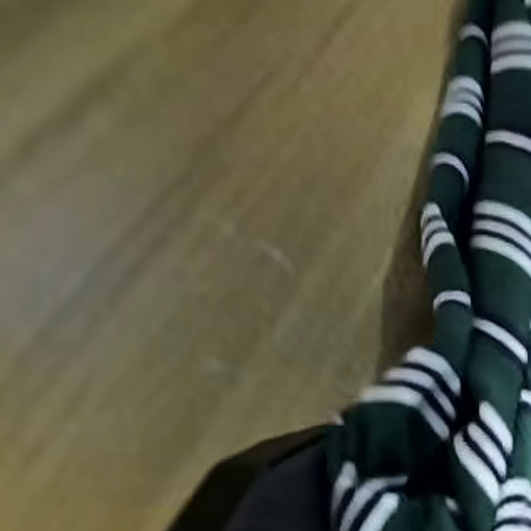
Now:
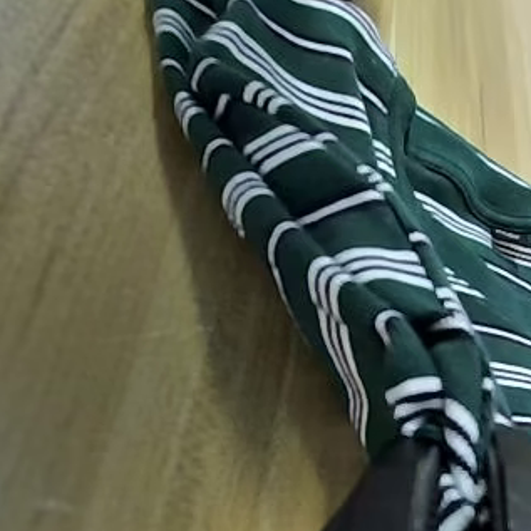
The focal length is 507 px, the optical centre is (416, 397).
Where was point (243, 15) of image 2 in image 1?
out of view
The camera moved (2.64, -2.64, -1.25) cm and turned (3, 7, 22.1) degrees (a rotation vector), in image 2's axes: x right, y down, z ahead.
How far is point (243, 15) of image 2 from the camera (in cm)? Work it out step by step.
In image 1: out of view, so can't triangulate
Depth by eye ≈ 15.0 cm
